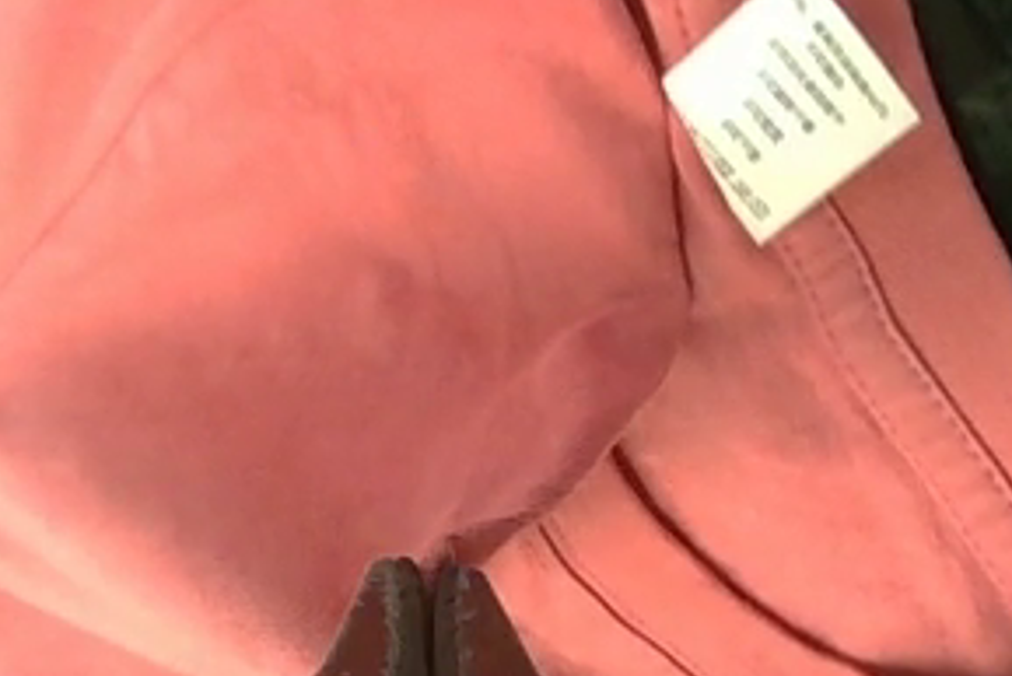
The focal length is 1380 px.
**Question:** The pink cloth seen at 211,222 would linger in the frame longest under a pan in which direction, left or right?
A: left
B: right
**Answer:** A

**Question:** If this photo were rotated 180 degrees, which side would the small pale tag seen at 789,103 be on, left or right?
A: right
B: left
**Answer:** B

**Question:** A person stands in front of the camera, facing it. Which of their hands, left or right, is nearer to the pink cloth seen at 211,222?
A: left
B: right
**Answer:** B

